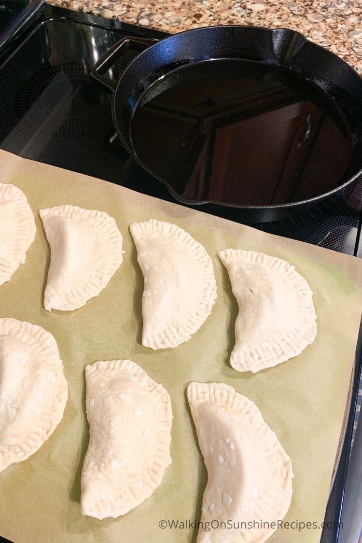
### Between the stove burner at x=61, y=101 and the skillet handle at x=115, y=57, how far is it?
A: 54 mm
B: 155 mm
C: 262 mm
D: 91 mm
D

### What depth does the camera see the stove burner at x=61, y=101 at?
A: 381 mm
B: 827 mm
B

